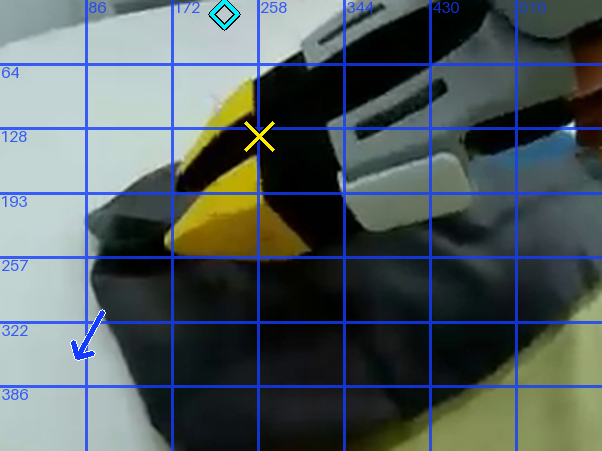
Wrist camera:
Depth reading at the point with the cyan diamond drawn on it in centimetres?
71.2
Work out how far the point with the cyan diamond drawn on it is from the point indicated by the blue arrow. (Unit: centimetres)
69.5
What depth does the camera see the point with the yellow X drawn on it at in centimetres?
16.0
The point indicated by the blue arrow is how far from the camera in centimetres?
14.5
